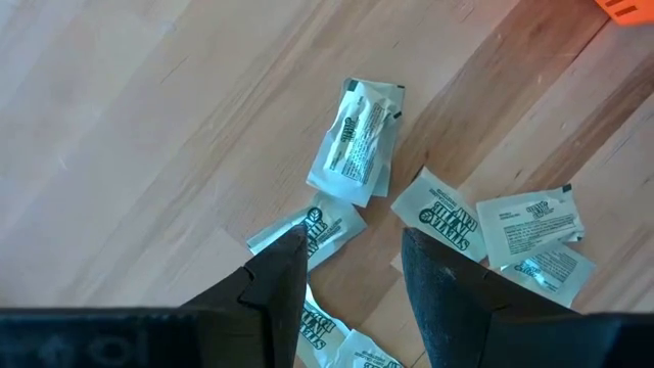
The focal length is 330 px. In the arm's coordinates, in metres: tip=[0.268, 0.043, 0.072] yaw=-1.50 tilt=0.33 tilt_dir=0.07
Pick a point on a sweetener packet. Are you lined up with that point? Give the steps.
Sweetener packet: pixel (332, 221)
Where the gripper would land: (348, 219)
Gap right in the image ≈ -0.009 m
Gap up in the image ≈ -0.001 m
Image right, in the arm's axes = (cos(yaw), sin(yaw)) = (cos(-1.50), sin(-1.50)) = (0.071, -0.997)
Image up, in the arm's axes = (-sin(yaw), cos(yaw)) = (0.997, 0.071)
Move = gap right · image right + gap up · image up = -0.009 · (0.071, -0.997) + (-0.001) · (0.997, 0.071) = (-0.002, 0.009) m
Target = tip + move = (0.268, 0.043) + (-0.002, 0.009) = (0.266, 0.052) m
Length of the move = √((-0.002)² + 0.009²) = 0.009 m
Lined up (within 0.02 m)? 0.009 < 0.02, so yes
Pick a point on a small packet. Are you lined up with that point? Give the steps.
Small packet: pixel (529, 220)
Where the gripper would land: (348, 219)
Gap right in the image ≈ 0.096 m
Gap up in the image ≈ -0.001 m
Image right, in the arm's axes = (cos(yaw), sin(yaw)) = (cos(-1.50), sin(-1.50)) = (0.071, -0.997)
Image up, in the arm's axes = (-sin(yaw), cos(yaw)) = (0.997, 0.071)
Move = gap right · image right + gap up · image up = 0.096 · (0.071, -0.997) + (-0.001) · (0.997, 0.071) = (0.006, -0.096) m
Target = tip + move = (0.268, 0.043) + (0.006, -0.096) = (0.274, -0.053) m
Length of the move = √(0.006² + (-0.096)²) = 0.096 m
Lined up (within 0.02 m)? 0.096 ≥ 0.02, so no
